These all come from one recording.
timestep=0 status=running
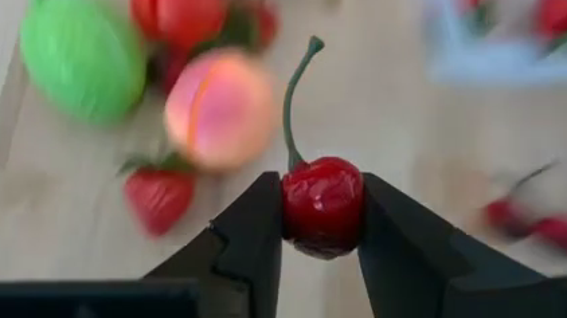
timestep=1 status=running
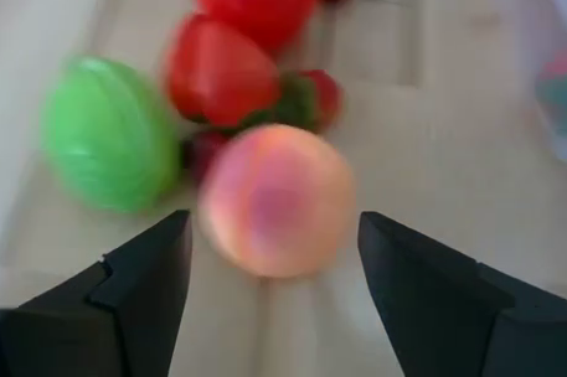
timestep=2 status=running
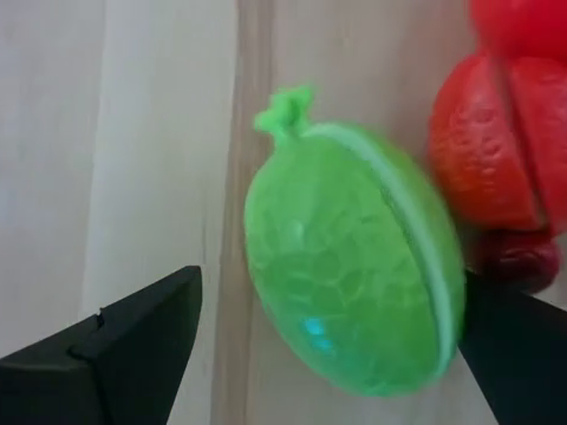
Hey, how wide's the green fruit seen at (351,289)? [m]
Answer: It's about 0.052 meters across.
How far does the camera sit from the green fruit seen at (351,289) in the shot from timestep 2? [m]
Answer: I'd say 0.086 meters.
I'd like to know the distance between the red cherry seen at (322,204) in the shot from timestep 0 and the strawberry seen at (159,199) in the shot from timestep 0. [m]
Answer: Best guess: 0.128 meters.
